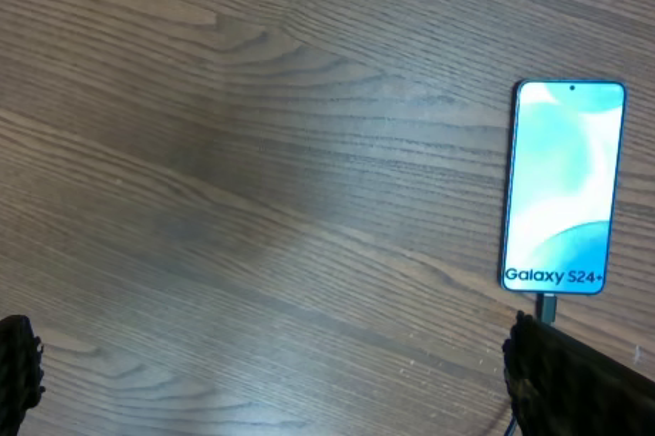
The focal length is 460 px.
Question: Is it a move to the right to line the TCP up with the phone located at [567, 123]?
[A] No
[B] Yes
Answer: [B] Yes

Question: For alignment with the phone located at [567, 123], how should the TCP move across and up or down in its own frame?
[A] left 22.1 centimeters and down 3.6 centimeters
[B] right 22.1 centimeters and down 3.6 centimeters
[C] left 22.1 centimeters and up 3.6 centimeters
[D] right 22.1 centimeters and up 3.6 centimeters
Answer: [B] right 22.1 centimeters and down 3.6 centimeters

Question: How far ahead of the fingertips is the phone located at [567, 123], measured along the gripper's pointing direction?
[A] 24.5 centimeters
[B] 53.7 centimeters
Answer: [A] 24.5 centimeters

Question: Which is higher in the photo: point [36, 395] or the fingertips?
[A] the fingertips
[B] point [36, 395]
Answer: [A] the fingertips

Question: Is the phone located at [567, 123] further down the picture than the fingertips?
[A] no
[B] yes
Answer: [A] no

